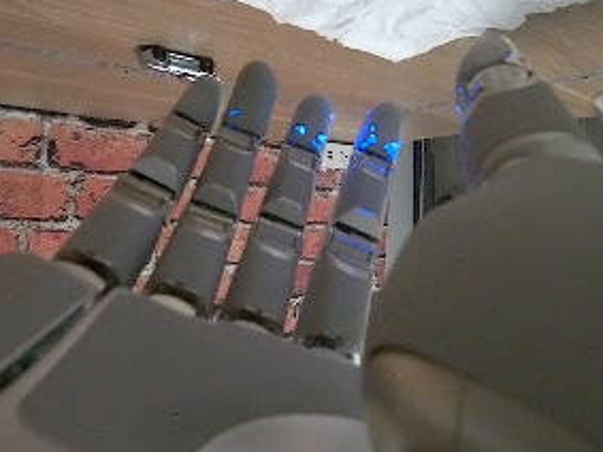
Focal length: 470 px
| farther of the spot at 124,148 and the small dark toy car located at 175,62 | The spot at 124,148. |
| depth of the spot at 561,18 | 33 cm. |
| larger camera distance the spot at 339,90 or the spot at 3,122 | The spot at 3,122. |
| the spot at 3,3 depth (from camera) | 31 cm. |
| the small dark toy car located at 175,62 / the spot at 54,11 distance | 11 cm. |
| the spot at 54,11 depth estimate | 32 cm. |
